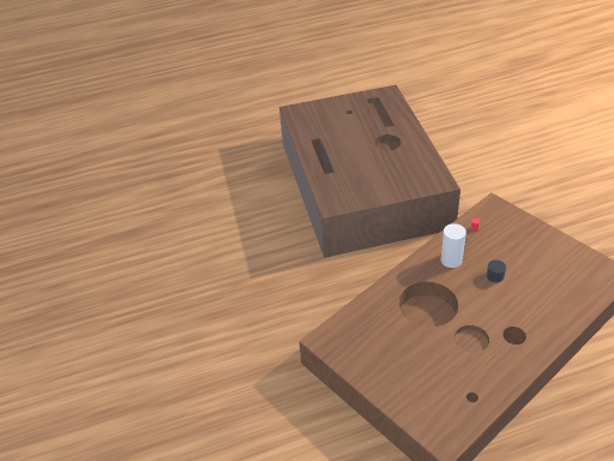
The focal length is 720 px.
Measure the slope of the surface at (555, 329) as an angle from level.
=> 0 deg
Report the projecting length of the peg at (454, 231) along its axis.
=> 3 centimetres
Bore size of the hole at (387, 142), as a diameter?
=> 2 centimetres
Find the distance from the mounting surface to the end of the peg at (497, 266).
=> 1 centimetre
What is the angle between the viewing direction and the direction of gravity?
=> 46 deg
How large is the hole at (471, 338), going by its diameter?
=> 2 centimetres
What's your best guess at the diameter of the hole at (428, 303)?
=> 4 centimetres
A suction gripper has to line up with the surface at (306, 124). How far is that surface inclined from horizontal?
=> 0 deg
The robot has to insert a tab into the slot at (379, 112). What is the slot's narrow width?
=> 1 centimetre
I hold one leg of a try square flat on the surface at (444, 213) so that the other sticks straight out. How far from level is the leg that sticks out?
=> 0 deg
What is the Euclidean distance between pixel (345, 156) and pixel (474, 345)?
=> 19 centimetres
